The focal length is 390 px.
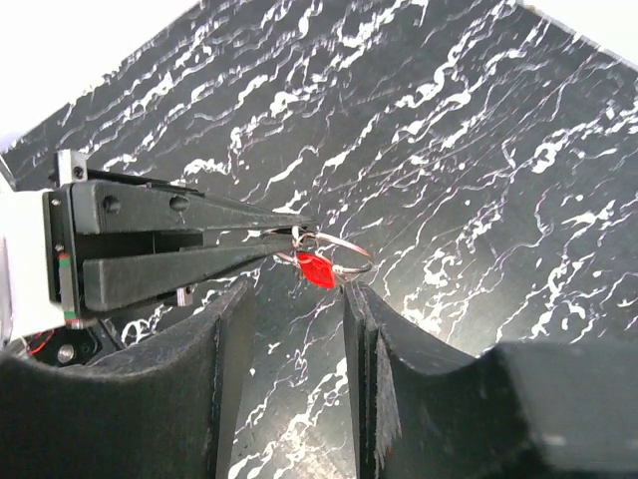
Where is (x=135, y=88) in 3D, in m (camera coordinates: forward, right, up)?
(0.594, -0.282, 0.236)

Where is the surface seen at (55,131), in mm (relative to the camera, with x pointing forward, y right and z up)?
(588, -401, 169)

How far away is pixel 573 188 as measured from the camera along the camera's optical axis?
453 millimetres

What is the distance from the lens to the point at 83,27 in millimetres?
573

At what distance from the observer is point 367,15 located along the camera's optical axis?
57.9 centimetres

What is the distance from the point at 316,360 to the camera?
0.428 meters

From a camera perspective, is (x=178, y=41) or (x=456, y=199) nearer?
(x=456, y=199)

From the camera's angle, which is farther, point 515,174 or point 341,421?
point 515,174

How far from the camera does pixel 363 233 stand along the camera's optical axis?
1.537 feet

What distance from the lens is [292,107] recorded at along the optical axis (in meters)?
0.542

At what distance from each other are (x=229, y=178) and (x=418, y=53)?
314mm

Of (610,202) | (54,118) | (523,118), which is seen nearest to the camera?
(610,202)

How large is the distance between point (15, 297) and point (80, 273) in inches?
1.03

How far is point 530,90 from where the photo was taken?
0.503m

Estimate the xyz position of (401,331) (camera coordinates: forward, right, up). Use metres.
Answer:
(0.092, 0.019, -0.021)

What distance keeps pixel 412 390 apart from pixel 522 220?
1.466ft

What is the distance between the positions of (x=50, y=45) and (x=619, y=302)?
0.800m

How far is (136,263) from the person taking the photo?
177mm

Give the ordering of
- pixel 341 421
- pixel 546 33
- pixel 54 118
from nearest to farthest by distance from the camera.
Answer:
pixel 341 421 < pixel 546 33 < pixel 54 118

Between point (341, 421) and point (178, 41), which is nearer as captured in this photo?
point (341, 421)

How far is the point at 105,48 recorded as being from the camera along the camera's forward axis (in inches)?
23.86

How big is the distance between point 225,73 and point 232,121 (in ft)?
0.290

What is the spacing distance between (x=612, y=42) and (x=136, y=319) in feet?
2.305
